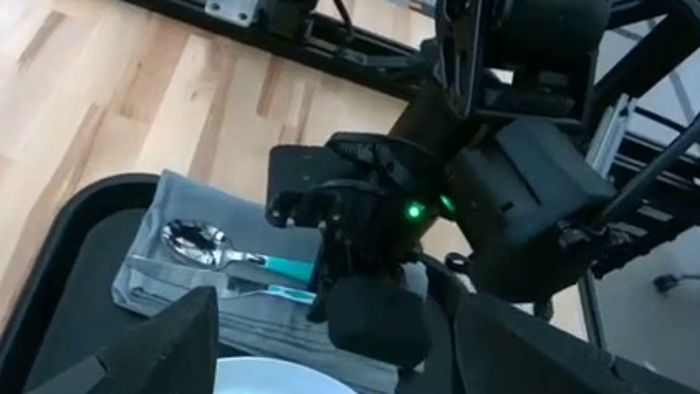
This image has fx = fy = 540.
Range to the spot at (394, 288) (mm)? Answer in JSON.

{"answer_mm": 321}

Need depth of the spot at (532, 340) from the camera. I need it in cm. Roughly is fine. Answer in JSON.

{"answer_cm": 8}

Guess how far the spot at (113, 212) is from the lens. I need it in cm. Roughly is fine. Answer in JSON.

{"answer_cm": 41}

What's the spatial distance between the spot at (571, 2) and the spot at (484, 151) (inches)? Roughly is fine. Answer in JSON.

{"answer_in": 3}

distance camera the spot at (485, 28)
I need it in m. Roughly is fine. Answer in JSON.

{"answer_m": 0.26}

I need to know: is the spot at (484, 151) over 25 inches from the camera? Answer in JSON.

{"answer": false}

